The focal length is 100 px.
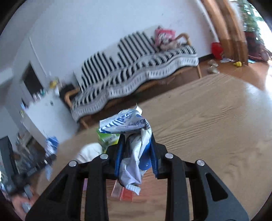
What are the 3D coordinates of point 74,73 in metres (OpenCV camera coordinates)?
(-1.069, -0.658, 1.473)

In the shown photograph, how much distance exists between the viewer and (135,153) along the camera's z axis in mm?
89

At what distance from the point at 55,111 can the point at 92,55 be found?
108.7 centimetres

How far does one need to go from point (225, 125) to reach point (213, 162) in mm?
102

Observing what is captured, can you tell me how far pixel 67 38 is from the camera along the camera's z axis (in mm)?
1202

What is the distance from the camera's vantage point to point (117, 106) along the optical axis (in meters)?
1.668

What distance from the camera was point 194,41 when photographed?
1.412 metres

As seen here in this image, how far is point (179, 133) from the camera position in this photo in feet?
0.802

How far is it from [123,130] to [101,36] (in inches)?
71.36

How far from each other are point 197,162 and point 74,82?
2079 millimetres

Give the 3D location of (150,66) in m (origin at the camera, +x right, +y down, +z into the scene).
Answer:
(0.138, -0.442, 0.953)

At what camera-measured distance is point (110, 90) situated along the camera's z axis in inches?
40.26

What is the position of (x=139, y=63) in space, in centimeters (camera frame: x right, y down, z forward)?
(3.4, -52.5, 106.5)

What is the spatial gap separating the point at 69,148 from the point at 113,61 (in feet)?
4.343

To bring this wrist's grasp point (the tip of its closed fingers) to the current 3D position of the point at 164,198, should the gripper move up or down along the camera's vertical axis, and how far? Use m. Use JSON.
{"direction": "down", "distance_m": 0.125}

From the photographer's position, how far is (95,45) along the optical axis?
137.0 centimetres

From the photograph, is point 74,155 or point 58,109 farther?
point 58,109

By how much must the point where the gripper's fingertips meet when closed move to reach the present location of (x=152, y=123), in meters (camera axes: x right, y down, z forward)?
(0.048, 0.002, 0.194)

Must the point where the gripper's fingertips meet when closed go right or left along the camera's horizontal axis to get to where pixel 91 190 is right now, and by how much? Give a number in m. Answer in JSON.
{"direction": "left", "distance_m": 0.028}

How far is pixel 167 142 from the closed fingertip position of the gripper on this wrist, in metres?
0.142

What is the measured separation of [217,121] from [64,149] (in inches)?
26.83

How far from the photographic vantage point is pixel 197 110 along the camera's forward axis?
268 mm

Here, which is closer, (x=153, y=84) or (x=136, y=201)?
(x=136, y=201)

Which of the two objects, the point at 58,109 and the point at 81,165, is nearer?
the point at 81,165

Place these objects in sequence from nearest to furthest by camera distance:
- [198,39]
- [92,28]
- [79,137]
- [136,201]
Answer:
[136,201] → [79,137] → [92,28] → [198,39]

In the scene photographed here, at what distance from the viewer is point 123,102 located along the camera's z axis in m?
1.684

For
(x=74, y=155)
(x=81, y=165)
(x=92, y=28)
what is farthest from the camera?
(x=92, y=28)
